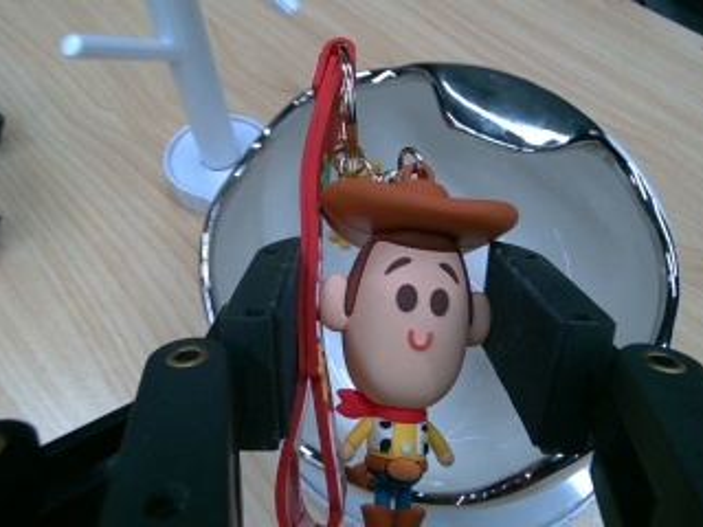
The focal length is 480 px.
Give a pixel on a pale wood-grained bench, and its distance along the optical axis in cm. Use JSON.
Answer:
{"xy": [58, 330], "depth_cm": 21.9}

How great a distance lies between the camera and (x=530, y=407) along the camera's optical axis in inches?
3.17

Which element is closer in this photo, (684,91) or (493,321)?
(493,321)

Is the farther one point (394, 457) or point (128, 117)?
point (128, 117)

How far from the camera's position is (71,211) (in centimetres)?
25.1

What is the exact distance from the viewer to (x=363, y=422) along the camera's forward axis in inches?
3.11

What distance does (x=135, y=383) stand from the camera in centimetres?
20.7

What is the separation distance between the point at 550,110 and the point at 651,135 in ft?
0.663

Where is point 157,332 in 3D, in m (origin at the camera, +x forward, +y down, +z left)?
(0.218, 0.032, 0.089)

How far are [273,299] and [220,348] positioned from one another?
12mm

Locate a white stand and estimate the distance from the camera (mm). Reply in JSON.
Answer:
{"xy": [194, 88], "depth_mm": 204}

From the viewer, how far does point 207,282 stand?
0.451 ft

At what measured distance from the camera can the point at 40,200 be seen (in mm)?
255

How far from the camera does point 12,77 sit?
11.82 inches

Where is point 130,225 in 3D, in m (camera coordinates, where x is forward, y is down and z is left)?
(0.247, -0.020, 0.114)

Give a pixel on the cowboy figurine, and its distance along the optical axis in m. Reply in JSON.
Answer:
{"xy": [409, 330], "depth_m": 0.075}

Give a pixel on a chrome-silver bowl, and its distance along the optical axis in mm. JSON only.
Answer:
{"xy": [607, 198], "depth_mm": 132}

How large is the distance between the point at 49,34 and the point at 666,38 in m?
0.417

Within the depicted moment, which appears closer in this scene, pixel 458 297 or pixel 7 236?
pixel 458 297

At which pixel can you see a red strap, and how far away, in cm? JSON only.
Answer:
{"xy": [310, 273], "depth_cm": 9.8}

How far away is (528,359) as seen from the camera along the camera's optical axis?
8.2 centimetres

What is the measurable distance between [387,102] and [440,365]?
102mm
